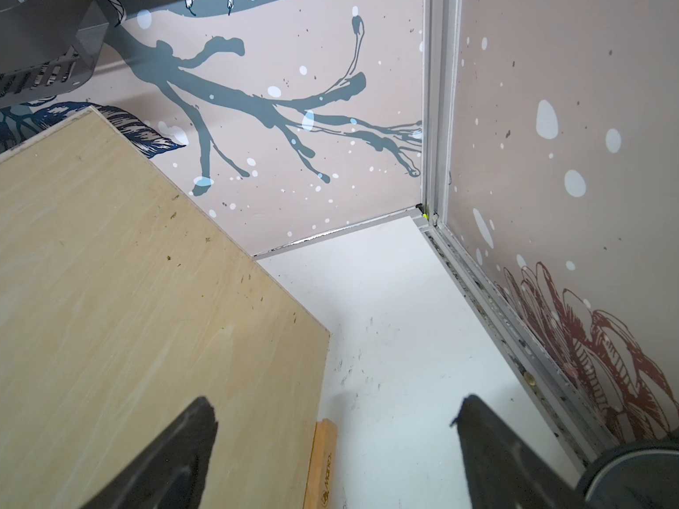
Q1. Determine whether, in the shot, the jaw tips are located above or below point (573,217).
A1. below

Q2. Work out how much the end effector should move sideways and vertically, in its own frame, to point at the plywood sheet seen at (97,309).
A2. left by 14.2cm / down by 2.3cm

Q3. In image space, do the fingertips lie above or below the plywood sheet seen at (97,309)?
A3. below

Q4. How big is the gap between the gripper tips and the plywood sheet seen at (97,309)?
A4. about 16.2cm

